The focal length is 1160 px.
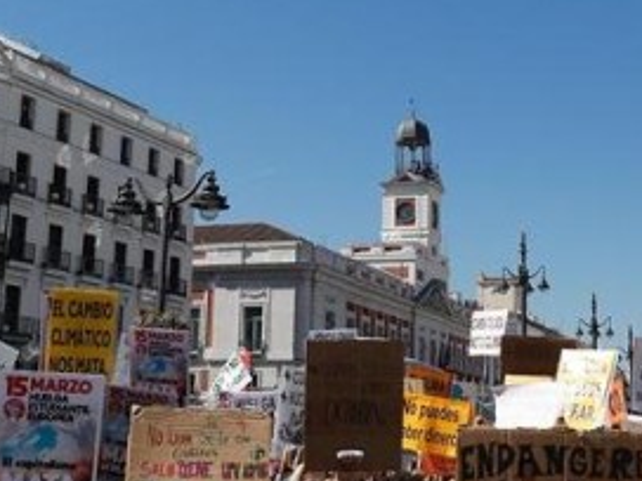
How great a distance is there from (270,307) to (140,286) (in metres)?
14.0

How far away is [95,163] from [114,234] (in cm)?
313

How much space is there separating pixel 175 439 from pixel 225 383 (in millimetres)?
8586

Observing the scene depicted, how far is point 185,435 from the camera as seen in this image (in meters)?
8.01

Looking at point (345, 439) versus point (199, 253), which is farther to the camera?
point (199, 253)

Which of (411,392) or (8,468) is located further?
(411,392)

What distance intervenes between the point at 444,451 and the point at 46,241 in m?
38.5

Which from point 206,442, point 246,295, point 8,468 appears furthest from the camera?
point 246,295

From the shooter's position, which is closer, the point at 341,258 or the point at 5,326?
the point at 5,326

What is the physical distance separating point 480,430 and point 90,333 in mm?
4707

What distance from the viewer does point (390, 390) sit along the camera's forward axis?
8.18m

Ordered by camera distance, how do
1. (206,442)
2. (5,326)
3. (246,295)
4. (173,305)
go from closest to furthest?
(206,442)
(5,326)
(173,305)
(246,295)

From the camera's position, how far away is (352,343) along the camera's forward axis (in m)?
8.26

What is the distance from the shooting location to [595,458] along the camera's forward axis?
6.11 meters

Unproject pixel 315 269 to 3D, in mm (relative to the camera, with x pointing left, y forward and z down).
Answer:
(313, 64212, 1645)

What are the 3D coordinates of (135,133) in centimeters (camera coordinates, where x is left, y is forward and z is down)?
(828, 5265, -478)

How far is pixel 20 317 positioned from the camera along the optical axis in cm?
4567

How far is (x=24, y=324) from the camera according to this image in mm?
45531

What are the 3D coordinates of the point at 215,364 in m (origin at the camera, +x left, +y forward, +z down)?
(5.79, 64.18, 6.86)

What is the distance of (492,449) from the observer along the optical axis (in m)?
6.34

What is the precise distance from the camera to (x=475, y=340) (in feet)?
61.5

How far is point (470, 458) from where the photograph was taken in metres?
6.38

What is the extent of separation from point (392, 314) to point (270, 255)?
12.7 m
